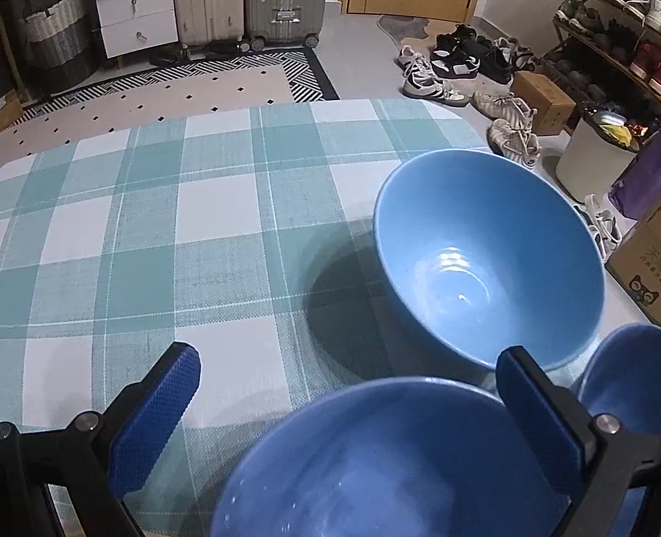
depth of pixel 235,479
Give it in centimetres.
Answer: 12.5 centimetres
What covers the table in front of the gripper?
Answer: A checkered tablecloth
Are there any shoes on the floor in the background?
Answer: Yes, several pairs of shoes are on the floor near the rack.
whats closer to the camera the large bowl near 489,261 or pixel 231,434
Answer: Pixel 231,434
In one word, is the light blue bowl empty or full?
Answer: Empty
